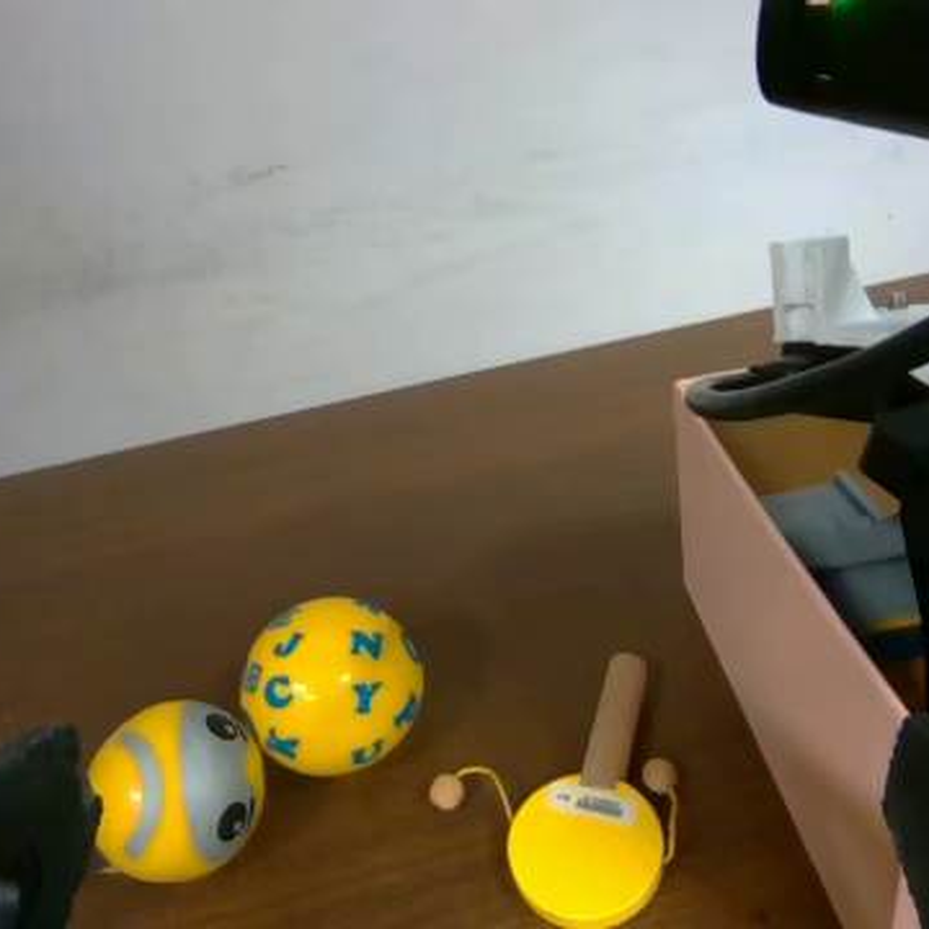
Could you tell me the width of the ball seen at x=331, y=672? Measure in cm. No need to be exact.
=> about 6cm
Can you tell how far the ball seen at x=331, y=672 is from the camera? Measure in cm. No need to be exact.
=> about 28cm
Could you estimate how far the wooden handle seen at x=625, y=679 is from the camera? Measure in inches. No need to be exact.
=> about 12in
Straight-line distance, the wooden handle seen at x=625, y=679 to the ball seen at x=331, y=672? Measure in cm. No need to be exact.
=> about 11cm
